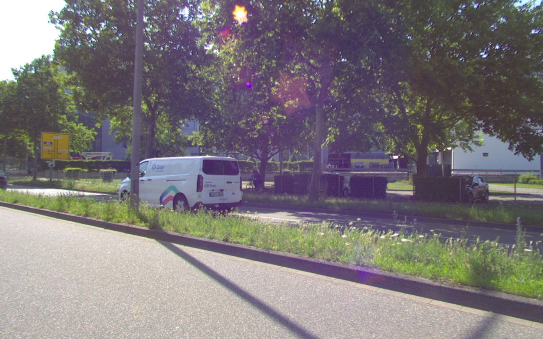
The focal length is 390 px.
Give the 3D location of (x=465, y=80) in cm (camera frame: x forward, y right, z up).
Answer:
(1565, 795, 352)

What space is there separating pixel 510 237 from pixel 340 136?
17615 millimetres

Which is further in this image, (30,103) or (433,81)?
(30,103)

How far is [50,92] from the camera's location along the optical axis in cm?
4283

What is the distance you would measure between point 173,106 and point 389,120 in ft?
41.1

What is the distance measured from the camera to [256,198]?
40.3 feet

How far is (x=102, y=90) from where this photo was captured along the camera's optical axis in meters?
23.1

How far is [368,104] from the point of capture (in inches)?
876

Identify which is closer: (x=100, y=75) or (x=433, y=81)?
(x=433, y=81)

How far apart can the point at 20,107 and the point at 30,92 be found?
183 cm

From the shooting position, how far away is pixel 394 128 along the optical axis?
20685mm

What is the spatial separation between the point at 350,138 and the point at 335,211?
13291 mm

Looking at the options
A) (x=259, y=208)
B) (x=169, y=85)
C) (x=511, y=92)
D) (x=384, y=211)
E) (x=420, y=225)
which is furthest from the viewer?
(x=169, y=85)

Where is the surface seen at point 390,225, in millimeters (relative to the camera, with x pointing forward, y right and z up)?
(11112, 3407, -1568)

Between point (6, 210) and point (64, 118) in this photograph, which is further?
point (64, 118)

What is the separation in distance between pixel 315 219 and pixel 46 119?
39815 mm

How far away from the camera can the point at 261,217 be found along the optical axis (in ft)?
42.5

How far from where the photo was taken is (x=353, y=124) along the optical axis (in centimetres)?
2445

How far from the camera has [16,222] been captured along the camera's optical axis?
10989 mm

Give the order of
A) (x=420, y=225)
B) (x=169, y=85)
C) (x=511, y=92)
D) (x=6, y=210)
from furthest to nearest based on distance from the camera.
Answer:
(x=169, y=85) → (x=511, y=92) → (x=6, y=210) → (x=420, y=225)

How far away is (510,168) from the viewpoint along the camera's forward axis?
2452 inches

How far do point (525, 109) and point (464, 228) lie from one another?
42.5ft

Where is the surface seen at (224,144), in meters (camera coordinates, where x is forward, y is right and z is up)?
(38.72, -4.59, 2.43)
